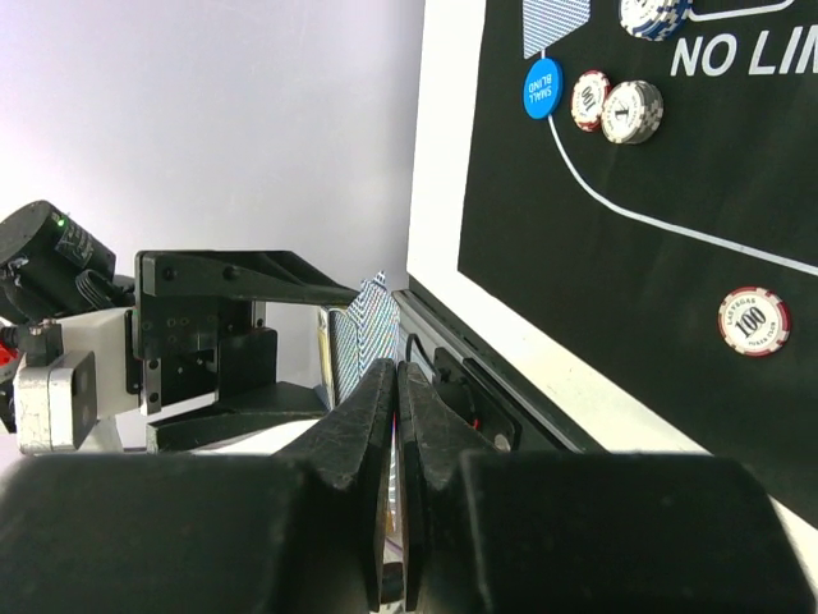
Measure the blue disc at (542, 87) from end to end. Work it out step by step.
Real size ~ 5.0 cm
Edges: (542, 59), (542, 118)
Size in pixels = 118 - 59 = 59 px
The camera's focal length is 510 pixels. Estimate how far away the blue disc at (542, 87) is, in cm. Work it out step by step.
Depth = focal length * real size / size in pixels = 510 * 5.0 / 59 = 43.2 cm
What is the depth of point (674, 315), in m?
0.34
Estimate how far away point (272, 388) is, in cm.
33.9
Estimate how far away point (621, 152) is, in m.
0.37
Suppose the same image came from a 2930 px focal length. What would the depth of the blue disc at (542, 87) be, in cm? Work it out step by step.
Depth = focal length * real size / size in pixels = 2930 * 5.0 / 59 = 248.3 cm
